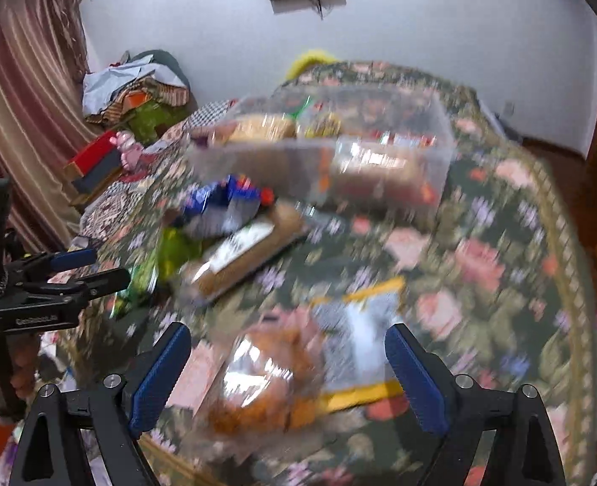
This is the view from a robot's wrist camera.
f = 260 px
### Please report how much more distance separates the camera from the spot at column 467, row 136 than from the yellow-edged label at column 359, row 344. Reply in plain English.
It's 0.258 meters farther away.

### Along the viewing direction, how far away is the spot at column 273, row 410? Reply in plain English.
About 0.105 meters.

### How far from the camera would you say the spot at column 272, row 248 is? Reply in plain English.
0.212 meters from the camera.

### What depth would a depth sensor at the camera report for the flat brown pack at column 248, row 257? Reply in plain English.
Close to 0.200 meters.

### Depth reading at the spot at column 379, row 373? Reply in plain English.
0.129 meters.

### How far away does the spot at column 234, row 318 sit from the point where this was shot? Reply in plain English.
0.186 meters.

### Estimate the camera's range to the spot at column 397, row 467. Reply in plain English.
Roughly 0.098 meters.

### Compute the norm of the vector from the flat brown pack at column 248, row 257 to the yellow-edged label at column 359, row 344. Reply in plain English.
0.108 meters or so.

